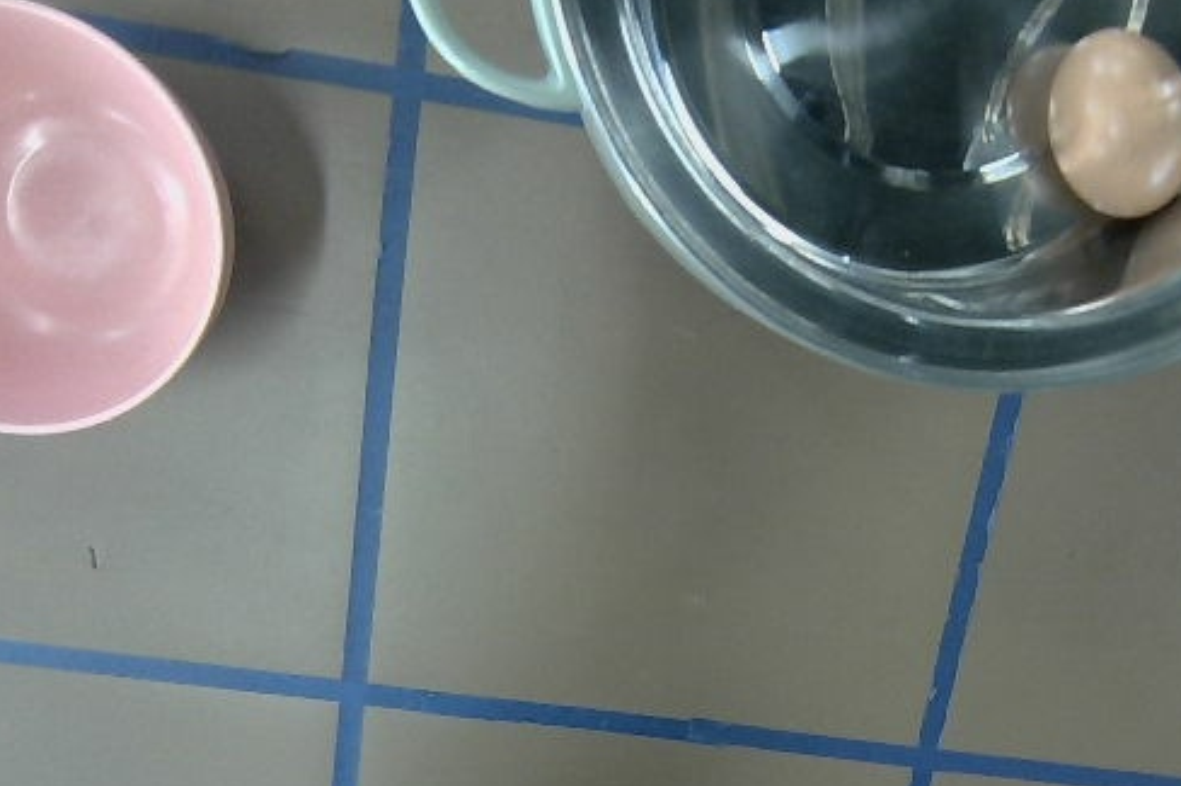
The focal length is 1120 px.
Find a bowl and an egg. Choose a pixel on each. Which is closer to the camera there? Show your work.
Bowl: pixel (85, 218), depth ≈ 38.4 cm
Egg: pixel (1124, 102), depth ≈ 33.9 cm
Depths: 33.9 < 38.4
Answer: egg
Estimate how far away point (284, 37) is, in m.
0.38
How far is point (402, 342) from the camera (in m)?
0.41
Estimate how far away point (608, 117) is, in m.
0.28
